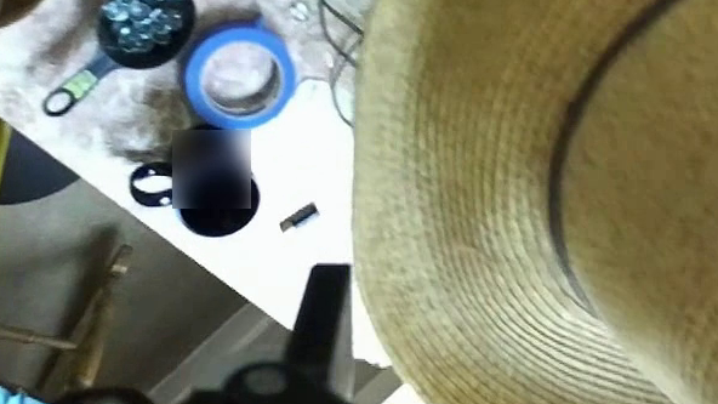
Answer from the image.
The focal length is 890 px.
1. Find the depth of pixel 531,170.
It's roughly 10.4in from the lens.
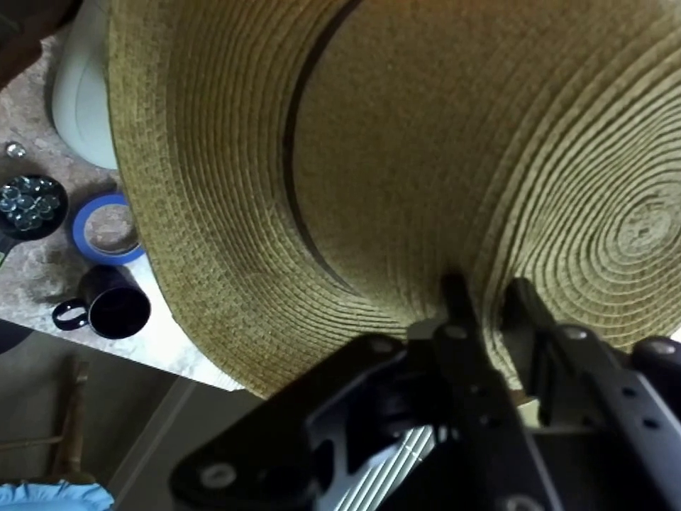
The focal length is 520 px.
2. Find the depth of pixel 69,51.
It's roughly 28.4in from the lens.
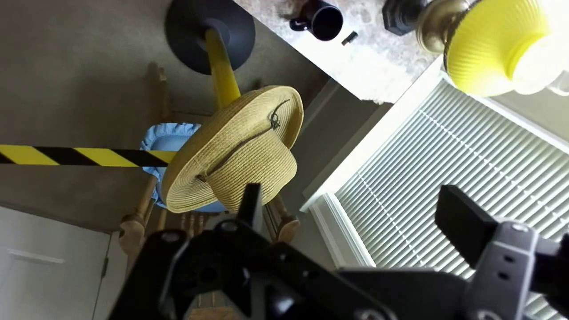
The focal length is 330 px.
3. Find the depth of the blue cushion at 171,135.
It's roughly 41.3in from the lens.
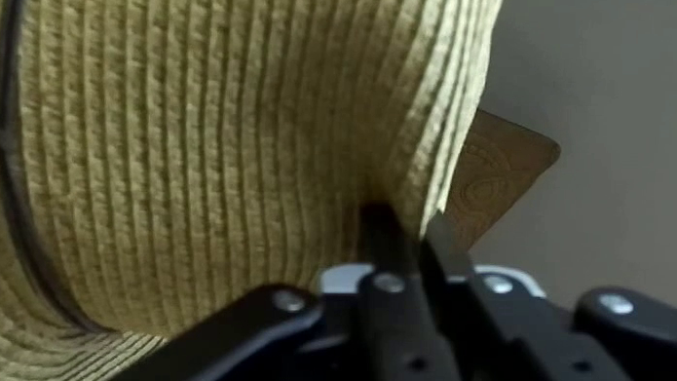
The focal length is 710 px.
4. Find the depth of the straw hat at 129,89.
It's roughly 5.4in from the lens.
